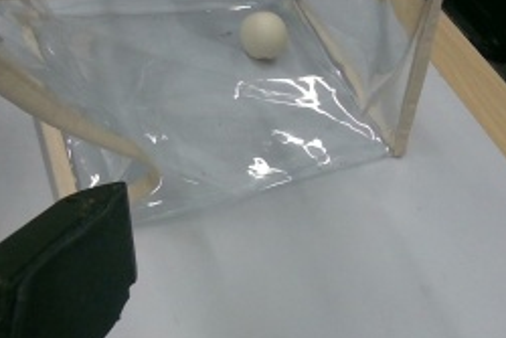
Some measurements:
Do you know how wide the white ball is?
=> 1.5 inches.
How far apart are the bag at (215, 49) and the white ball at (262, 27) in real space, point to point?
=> 1.8 inches.
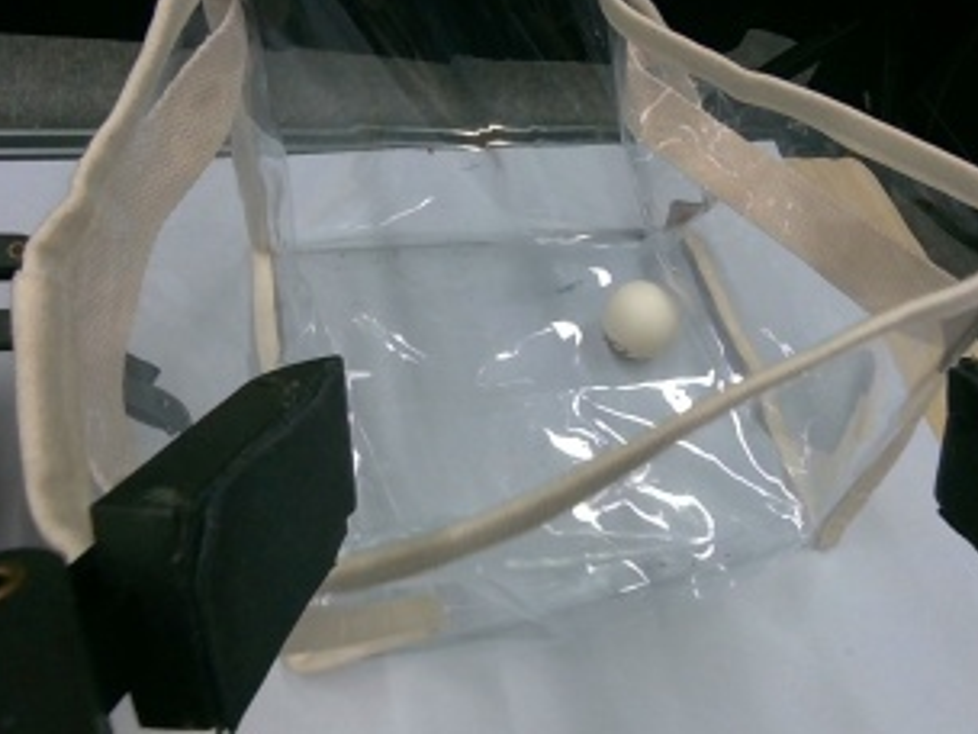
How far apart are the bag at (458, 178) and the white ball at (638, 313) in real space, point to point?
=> 5.5 inches.
